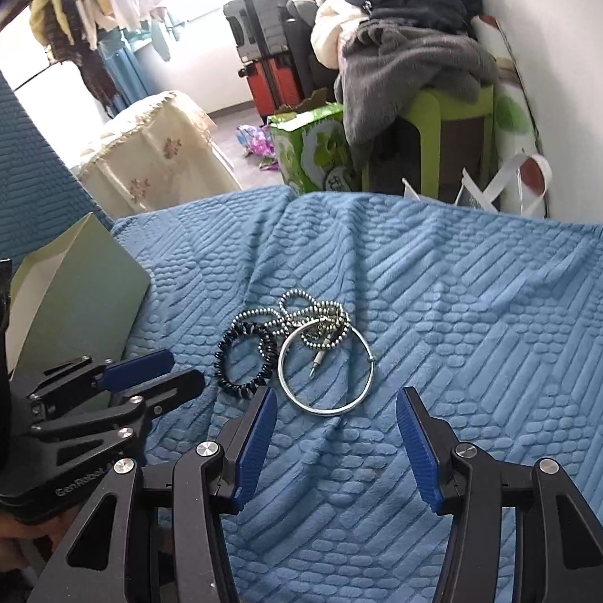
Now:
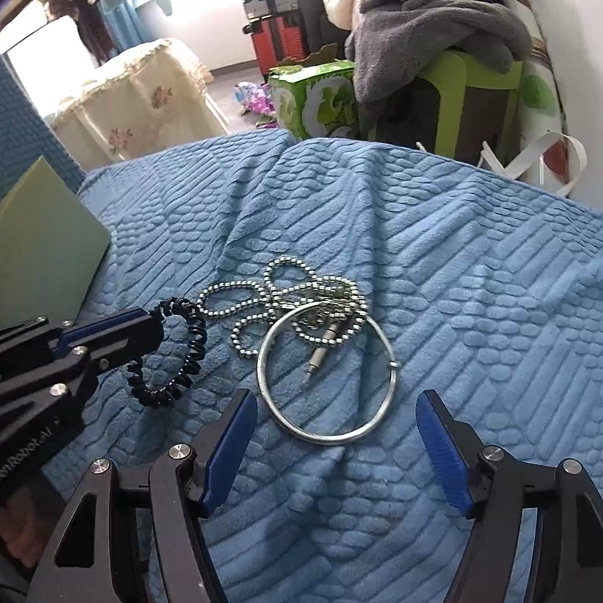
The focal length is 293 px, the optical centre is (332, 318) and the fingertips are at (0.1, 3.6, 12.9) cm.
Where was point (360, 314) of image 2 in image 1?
[346, 325]
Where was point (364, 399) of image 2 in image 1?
[353, 384]
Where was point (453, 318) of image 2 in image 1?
[416, 324]
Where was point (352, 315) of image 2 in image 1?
[340, 326]
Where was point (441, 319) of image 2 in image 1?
[407, 326]
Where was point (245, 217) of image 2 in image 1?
[262, 262]
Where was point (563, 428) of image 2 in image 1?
[516, 402]
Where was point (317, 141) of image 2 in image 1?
[312, 196]
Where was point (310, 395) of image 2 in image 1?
[315, 384]
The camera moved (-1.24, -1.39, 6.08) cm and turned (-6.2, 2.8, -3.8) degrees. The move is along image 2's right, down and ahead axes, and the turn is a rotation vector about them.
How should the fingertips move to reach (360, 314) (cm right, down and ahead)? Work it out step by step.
Match in image 1: (346, 325)
Lens distortion: small
With the camera's turn undone = (346, 325) rotated by (6.2, -2.8, 3.8) degrees = (332, 294)
Disparity in x = 332 - 360 = -28 px
Pixels from centre = 332 - 332 = 0 px
Depth = (focal length × move right - pixels from centre × move ahead) / disparity = (293 × (-1.24) - 0 × 6.08) / (-28) = (-363.32 - 0) / (-28) = -363.32 / (-28) = 13.0 cm
Right of the camera = (x - centre x) × depth / focal length = (360 - 332) × 13.0 / 293 = 1.2 cm
Down from the camera = (y - centre y) × depth / focal length = (314 - 318) × 13.0 / 293 = -0.2 cm
Offset = (right, down, depth) - fingertips = (1.2, -0.2, 13.0) - (0.1, 3.6, 12.9) = (1.1, -3.8, 0.1) cm
Would the fingertips close on that exact spot? no
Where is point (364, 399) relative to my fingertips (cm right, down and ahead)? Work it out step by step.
Match in image 1: (353, 384)
Lens distortion: small
With the camera's turn undone = (353, 384) rotated by (6.2, -2.8, 3.8) degrees = (335, 352)
Disparity in y = 352 - 399 = -47 px
Pixels from centre = 352 - 318 = 34 px
Depth = (focal length × move down - pixels from centre × move ahead) / disparity = (293 × (-1.39) - 34 × 6.08) / (-47) = (-407.27 - 206.72) / (-47) = -613.99 / (-47) = 13.1 cm
Right of the camera ≈ 1.5 cm
Down from the camera ≈ 3.8 cm
Offset = (right, down, depth) - fingertips = (1.5, 3.8, 13.1) - (0.1, 3.6, 12.9) = (1.4, 0.2, 0.2) cm
Would the fingertips close on that exact spot? yes
